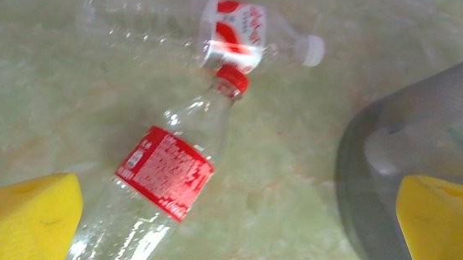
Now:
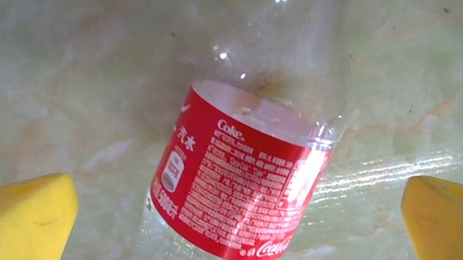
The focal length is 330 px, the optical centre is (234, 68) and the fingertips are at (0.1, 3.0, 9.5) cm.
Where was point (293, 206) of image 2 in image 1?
[190, 186]
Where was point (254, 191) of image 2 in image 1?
[174, 168]
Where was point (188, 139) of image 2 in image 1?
[148, 143]
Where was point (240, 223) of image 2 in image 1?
[164, 184]
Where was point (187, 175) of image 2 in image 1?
[143, 159]
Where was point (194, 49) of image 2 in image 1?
[149, 119]
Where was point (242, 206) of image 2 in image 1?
[167, 175]
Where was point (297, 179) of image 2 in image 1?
[194, 170]
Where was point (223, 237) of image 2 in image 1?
[153, 190]
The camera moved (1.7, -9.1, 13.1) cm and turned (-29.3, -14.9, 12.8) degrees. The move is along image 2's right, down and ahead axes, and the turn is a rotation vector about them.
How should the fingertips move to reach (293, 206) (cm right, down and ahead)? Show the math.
Same point in image 1: (190, 186)
Lens distortion: small
Without the rotation = (190, 186) rotated by (29.3, 14.9, -12.8) degrees = (285, 9)
Parallax in y = 9 - 206 = -197 px
Pixels from centre = 9 - 68 = -59 px
Depth = (focal length * move down - pixels from centre * move ahead) / parallax = (330 * (-9.1) - (-59) * 13.1) / (-197) = (-3003 - (-772.9)) / (-197) = -2230.1 / (-197) = 11.3 cm
Right of the camera = (x - centre x) * depth / focal length = (293 - 234) * 11.3 / 330 = 2.0 cm
Down from the camera = (y - centre y) * depth / focal length = (206 - 68) * 11.3 / 330 = 4.7 cm
Offset = (right, down, depth) - fingertips = (2.0, 4.7, 11.3) - (0.1, 3.0, 9.5) = (1.9, 1.7, 1.8) cm
Would the fingertips close on that exact spot? no
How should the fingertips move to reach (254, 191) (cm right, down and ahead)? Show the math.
Same point in image 1: (174, 168)
Lens distortion: small
Without the rotation = (174, 168) rotated by (29.3, 14.9, -12.8) degrees = (266, -4)
Parallax in y = -4 - 191 = -195 px
Pixels from centre = -4 - 68 = -72 px
Depth = (focal length * move down - pixels from centre * move ahead) / parallax = (330 * (-9.1) - (-72) * 13.1) / (-195) = (-3003 - (-943.2)) / (-195) = -2059.8 / (-195) = 10.6 cm
Right of the camera = (x - centre x) * depth / focal length = (254 - 234) * 10.6 / 330 = 0.6 cm
Down from the camera = (y - centre y) * depth / focal length = (191 - 68) * 10.6 / 330 = 4.0 cm
Offset = (right, down, depth) - fingertips = (0.6, 4.0, 10.6) - (0.1, 3.0, 9.5) = (0.5, 1.0, 1.1) cm
Would the fingertips close on that exact spot? maybe
